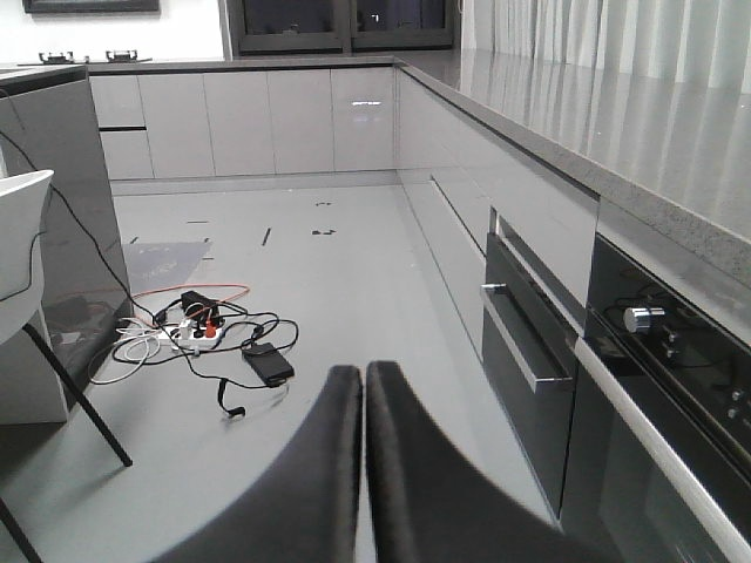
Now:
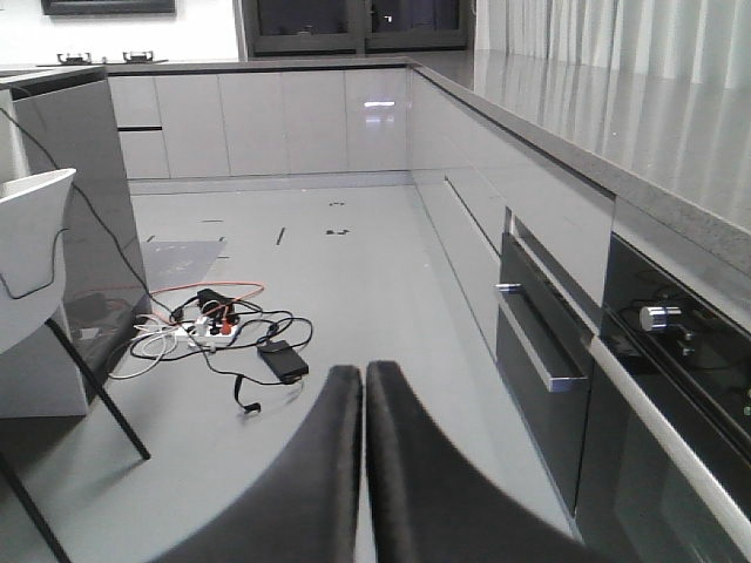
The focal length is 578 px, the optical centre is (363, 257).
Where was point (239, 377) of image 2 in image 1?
[223, 380]
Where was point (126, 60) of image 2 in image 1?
[109, 59]
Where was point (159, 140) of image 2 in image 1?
[142, 140]
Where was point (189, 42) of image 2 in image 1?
[173, 41]
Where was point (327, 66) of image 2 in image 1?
[313, 65]
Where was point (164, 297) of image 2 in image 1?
[147, 300]
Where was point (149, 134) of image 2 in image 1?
[132, 134]
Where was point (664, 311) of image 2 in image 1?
[648, 312]
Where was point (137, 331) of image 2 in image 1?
[120, 335]
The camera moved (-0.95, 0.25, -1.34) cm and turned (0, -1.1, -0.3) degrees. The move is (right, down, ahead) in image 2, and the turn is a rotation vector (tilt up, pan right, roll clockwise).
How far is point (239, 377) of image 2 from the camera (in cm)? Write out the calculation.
Match in image 1: (223, 380)
Lens distortion: small
Corrected for the turn = (223, 380) rotated by (0, 1.1, 0.3) degrees = (234, 379)
Disparity in x = 234 - 239 = -5 px, too small to triangulate
Estimated depth ≈ 174.4 cm
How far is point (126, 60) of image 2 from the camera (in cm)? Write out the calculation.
Match in image 1: (109, 59)
Lens distortion: small
Corrected for the turn = (109, 59) rotated by (0, 1.1, 0.3) degrees = (123, 59)
Disparity in x = 123 - 126 = -3 px, too small to triangulate
Estimated depth ≈ 408.2 cm
